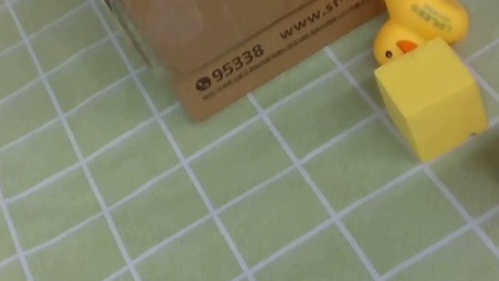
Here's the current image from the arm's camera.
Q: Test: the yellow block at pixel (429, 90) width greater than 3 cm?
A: yes
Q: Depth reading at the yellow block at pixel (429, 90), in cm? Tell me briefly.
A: Roughly 41.7 cm.
